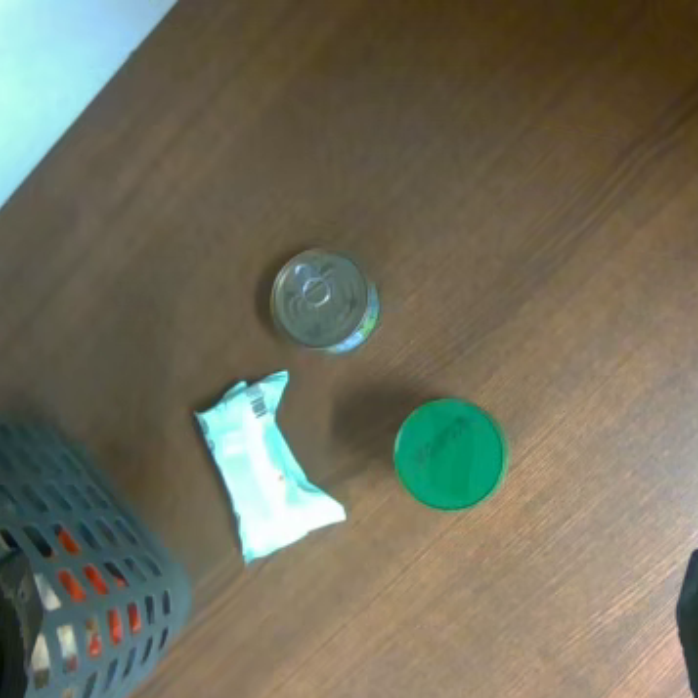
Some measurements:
Query: If the green-lidded jar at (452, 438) were exchanged with the pale mint packet at (282, 507), would the green-lidded jar have to travel leftward in the camera's view?
Result: yes
Query: With image x growing to the right, if the target is the green-lidded jar and the gripper is at the pale mint packet at (282, 507), is the error (target x minus gripper x) positive or negative?
Result: positive
